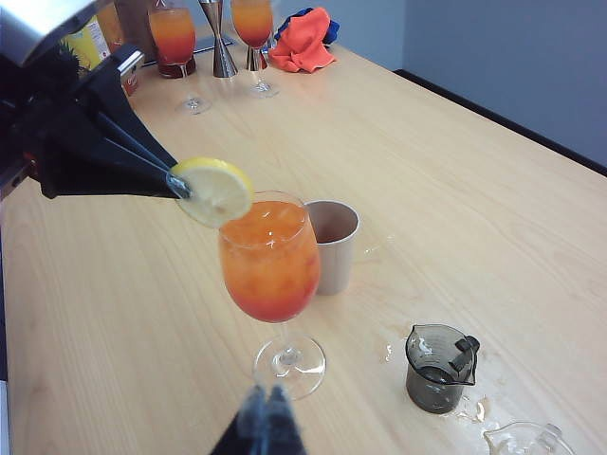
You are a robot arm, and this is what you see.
The distance from the camera to the point at [137, 285] comes out to 0.537 m.
The thin pale-yellow lemon slice at [213, 190] is at a depth of 0.273 m.
Of the pair the point at [494, 263] and the point at [394, 129], the one farther out is the point at [394, 129].
From the lens, the point at [127, 286] is about 0.538 m away.
